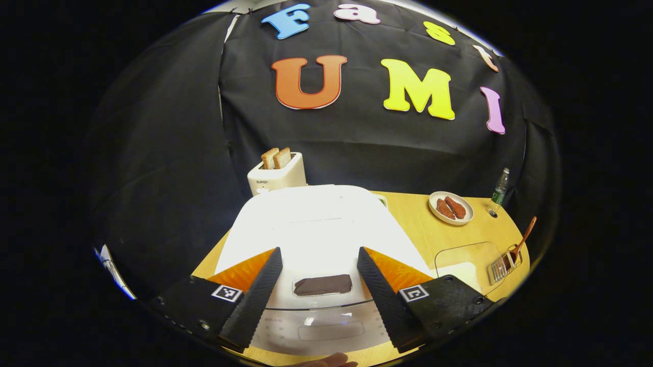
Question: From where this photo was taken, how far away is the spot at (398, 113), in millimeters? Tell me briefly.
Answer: The spot at (398, 113) appears at a camera distance of 524 mm.

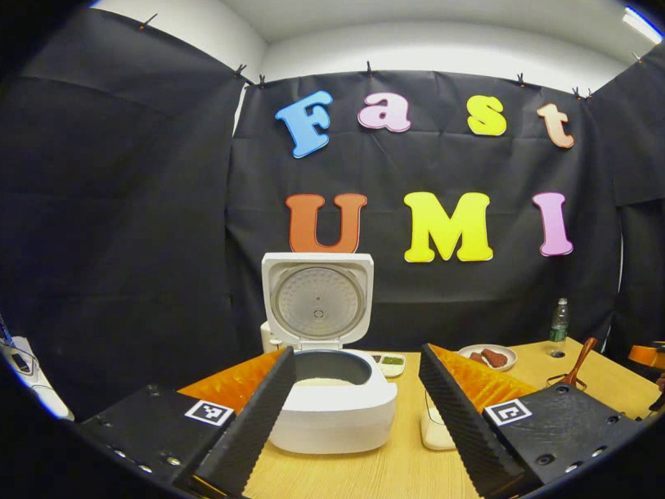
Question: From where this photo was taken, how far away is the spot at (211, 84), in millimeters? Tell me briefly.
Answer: The spot at (211, 84) appears at a camera distance of 822 mm.

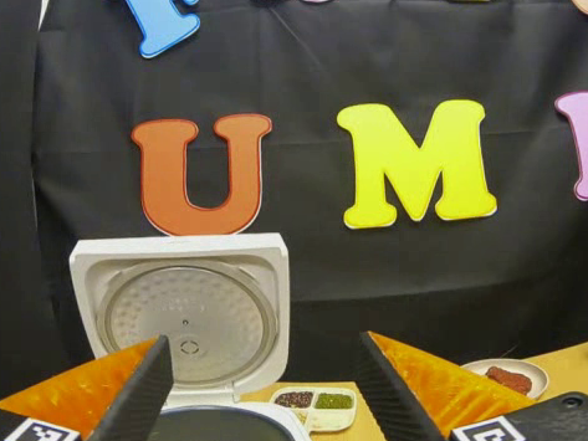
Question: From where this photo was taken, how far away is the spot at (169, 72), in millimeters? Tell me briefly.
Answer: The spot at (169, 72) appears at a camera distance of 810 mm.

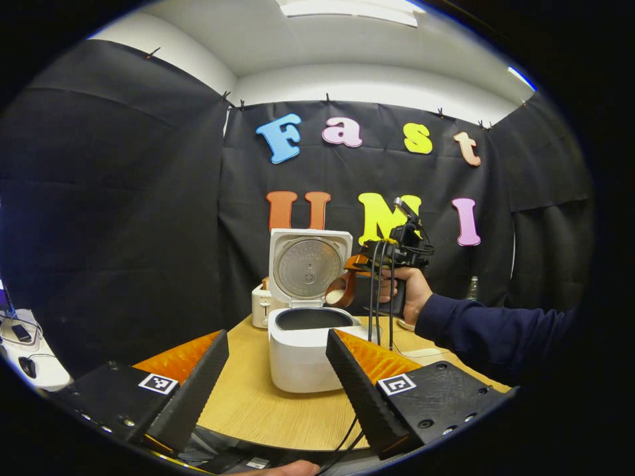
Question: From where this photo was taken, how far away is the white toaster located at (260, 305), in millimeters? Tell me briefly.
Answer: The white toaster located at (260, 305) appears at a camera distance of 685 mm.

